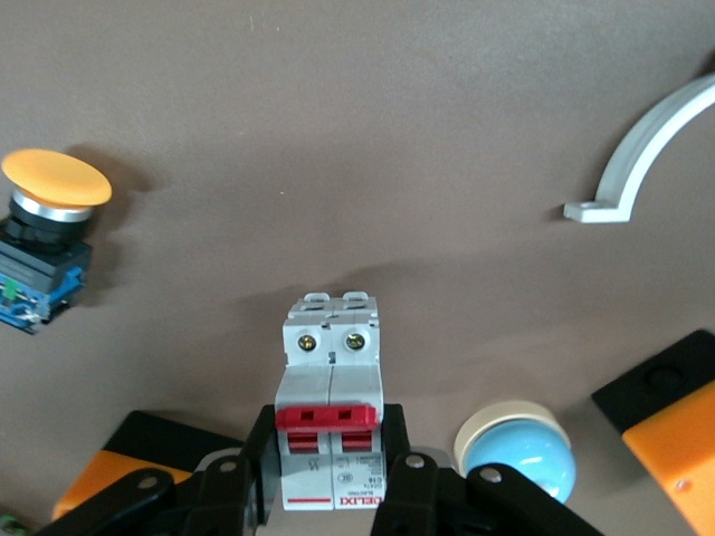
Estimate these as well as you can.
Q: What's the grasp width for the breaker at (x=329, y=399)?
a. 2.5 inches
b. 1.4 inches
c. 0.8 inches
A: b
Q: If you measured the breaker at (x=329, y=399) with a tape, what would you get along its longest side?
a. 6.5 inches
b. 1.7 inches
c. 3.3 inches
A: c
